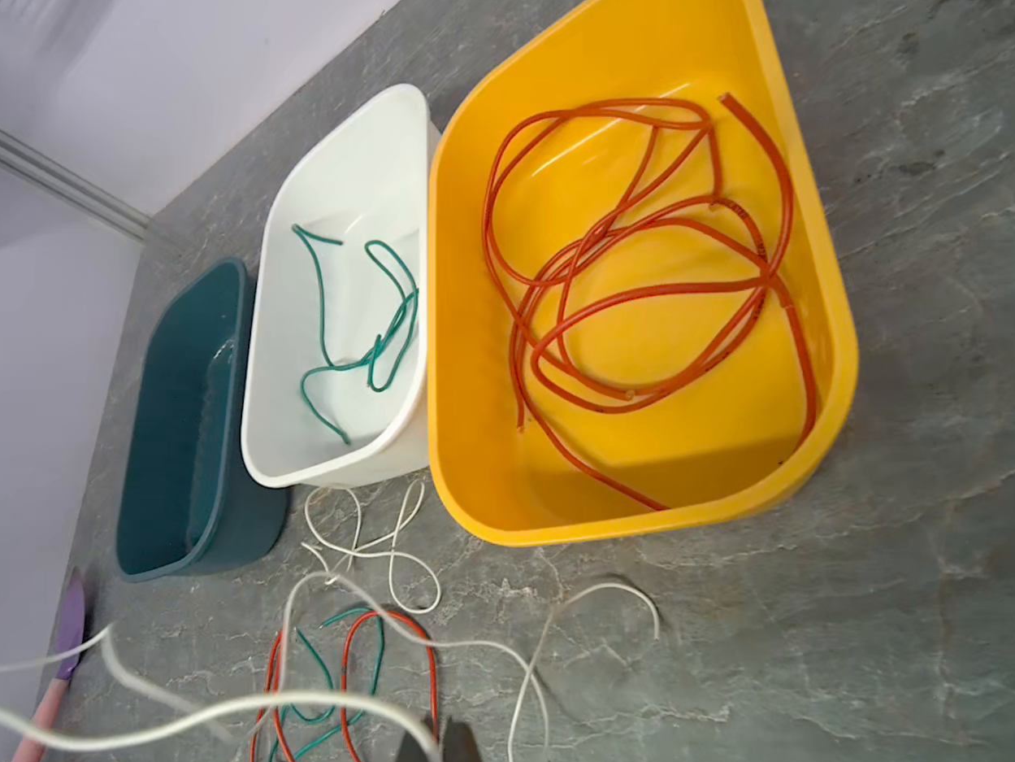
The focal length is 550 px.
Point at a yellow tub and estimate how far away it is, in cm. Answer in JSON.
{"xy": [666, 32], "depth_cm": 26.7}
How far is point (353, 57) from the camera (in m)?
0.550
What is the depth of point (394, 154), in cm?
40.0
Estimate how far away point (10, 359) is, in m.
0.733
